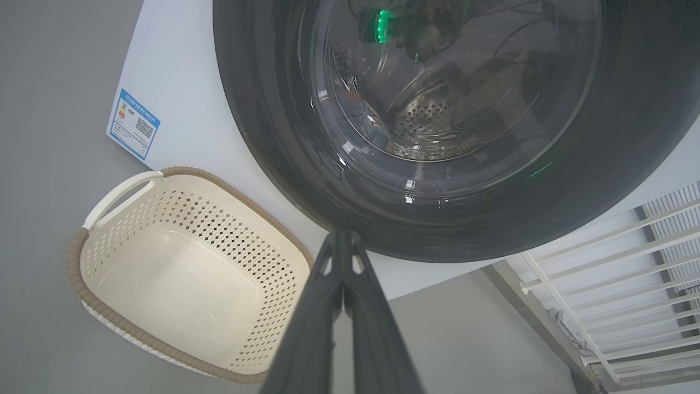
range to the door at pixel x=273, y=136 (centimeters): 32.2
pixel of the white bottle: No white bottle in view.
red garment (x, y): No red garment in this image.
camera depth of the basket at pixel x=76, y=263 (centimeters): 24.8
